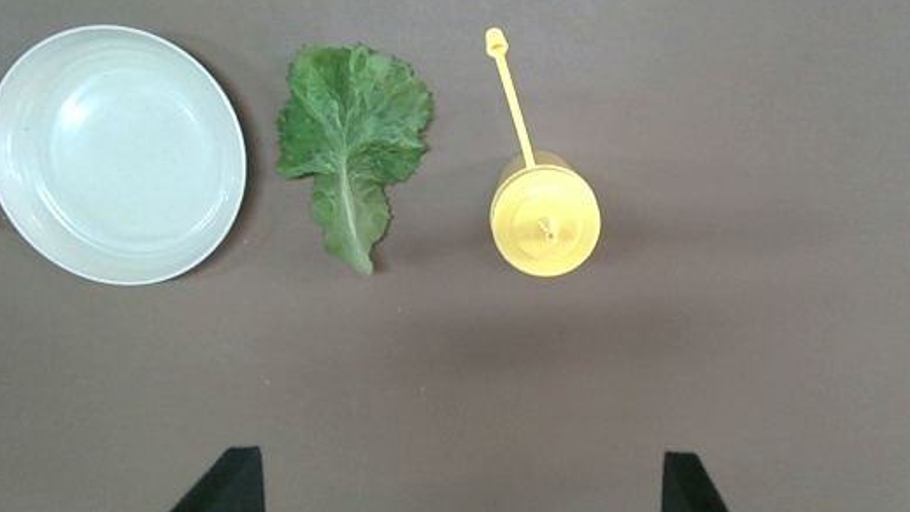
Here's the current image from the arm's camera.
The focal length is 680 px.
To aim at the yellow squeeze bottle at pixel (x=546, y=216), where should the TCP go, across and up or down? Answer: right by 3 centimetres and up by 4 centimetres
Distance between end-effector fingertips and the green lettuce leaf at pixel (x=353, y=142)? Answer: about 39 centimetres
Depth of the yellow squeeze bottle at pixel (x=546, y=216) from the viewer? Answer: about 37 centimetres
